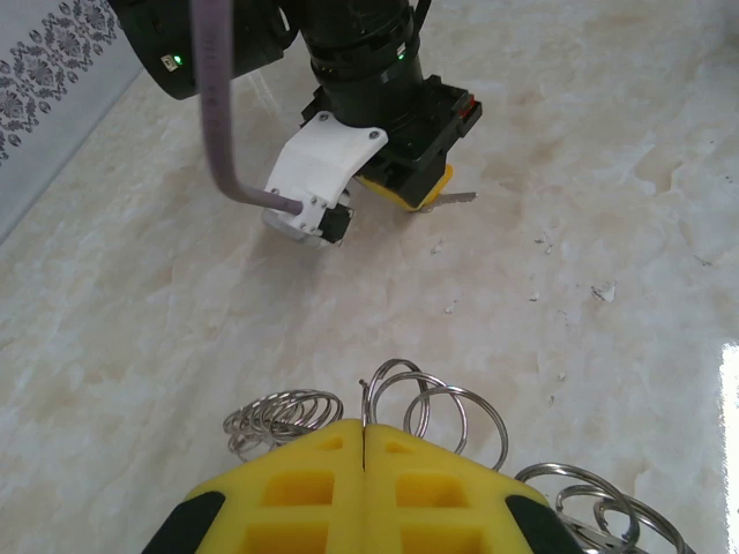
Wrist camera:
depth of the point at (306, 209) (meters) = 0.247
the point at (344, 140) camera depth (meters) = 0.255
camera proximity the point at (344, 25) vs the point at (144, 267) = point at (344, 25)
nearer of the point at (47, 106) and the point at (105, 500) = point at (105, 500)
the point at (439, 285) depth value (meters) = 0.320
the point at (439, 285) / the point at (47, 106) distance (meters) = 0.566
